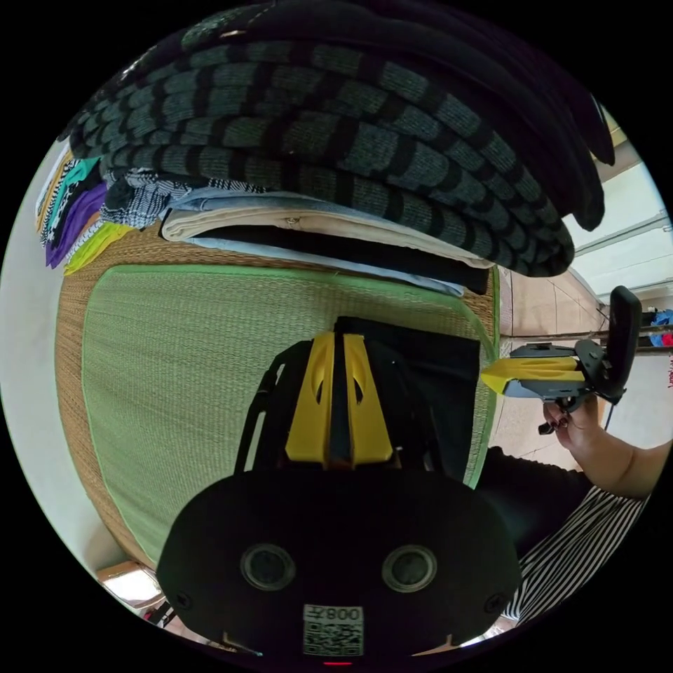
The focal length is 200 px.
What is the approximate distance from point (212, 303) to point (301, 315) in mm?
92

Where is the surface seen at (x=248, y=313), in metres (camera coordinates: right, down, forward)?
(-0.084, -0.027, 0.169)

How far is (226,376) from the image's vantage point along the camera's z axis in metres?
0.166

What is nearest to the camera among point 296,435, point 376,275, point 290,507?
point 290,507

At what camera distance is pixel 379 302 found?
16.1 centimetres

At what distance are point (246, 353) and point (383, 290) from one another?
0.131 metres

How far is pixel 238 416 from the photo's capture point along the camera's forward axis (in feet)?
0.543

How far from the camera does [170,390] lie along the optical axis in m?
0.161

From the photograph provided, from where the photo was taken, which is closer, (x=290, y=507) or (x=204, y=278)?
(x=290, y=507)

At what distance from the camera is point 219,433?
0.164 meters

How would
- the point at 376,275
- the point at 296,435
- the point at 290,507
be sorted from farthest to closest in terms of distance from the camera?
1. the point at 376,275
2. the point at 296,435
3. the point at 290,507

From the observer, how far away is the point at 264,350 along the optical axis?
0.553 feet

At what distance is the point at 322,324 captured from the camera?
6.44 inches

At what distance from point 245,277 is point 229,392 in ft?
0.354

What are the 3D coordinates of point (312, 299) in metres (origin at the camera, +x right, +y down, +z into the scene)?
(-0.024, -0.037, 0.164)

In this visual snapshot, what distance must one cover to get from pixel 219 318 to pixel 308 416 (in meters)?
0.147

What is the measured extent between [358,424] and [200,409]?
0.575 ft

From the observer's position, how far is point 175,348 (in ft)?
0.537

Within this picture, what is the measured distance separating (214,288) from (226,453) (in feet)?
0.541

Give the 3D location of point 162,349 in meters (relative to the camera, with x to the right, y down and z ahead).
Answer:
(-0.190, 0.006, 0.162)

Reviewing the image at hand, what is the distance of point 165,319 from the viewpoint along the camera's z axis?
16.3 cm

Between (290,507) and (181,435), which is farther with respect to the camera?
(181,435)
